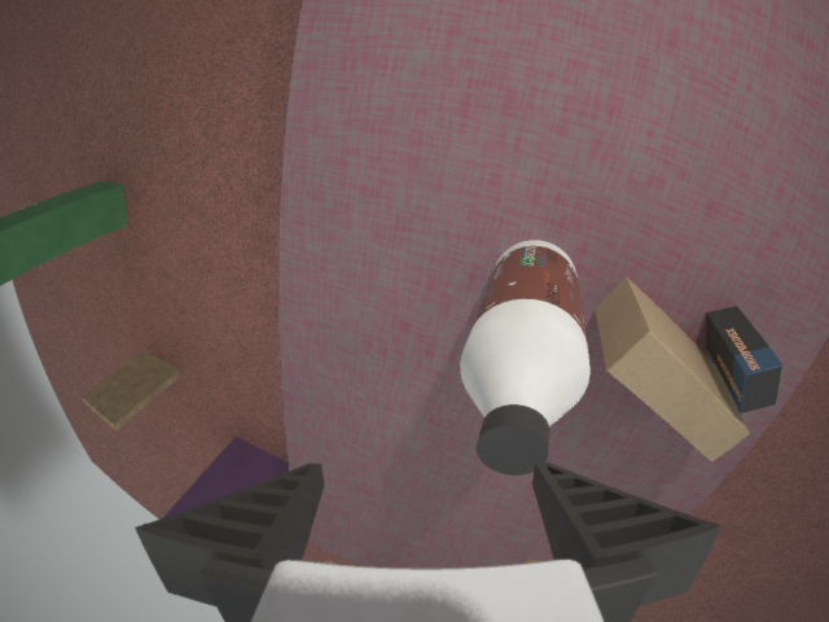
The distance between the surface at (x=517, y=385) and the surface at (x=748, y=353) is 19 centimetres.
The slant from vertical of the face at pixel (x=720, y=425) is 90 deg.
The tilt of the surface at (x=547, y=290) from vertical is 0 deg.
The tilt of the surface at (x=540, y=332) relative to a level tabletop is 59 deg.
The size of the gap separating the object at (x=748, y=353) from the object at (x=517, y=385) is 12 centimetres.
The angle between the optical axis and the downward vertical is 33 deg.
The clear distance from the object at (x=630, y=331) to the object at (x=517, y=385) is 2 centimetres.
